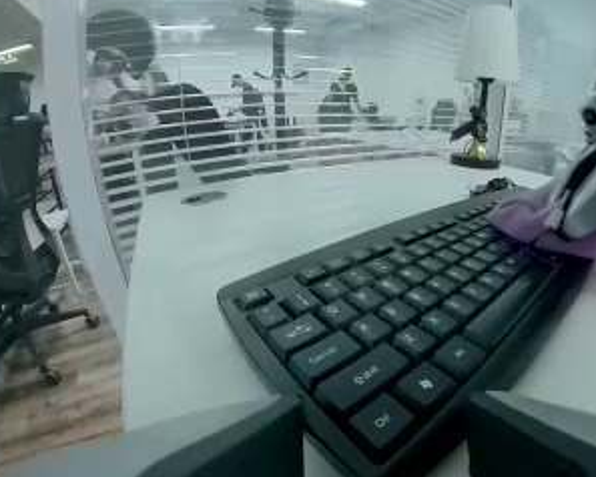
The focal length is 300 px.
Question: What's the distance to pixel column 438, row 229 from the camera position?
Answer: 23.6 centimetres

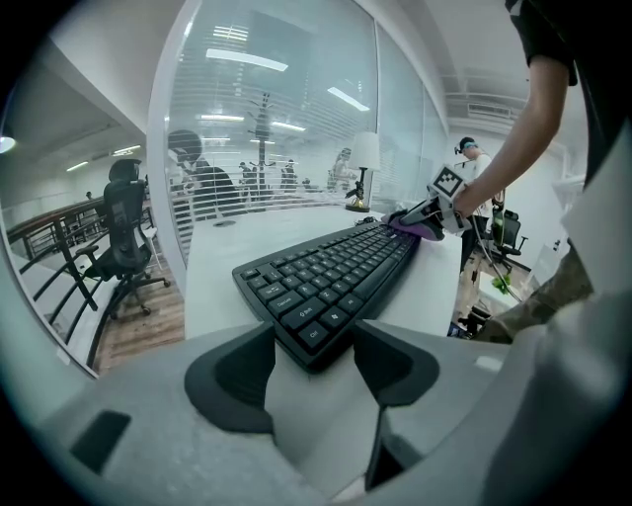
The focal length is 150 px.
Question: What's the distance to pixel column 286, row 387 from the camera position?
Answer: 8.2 centimetres

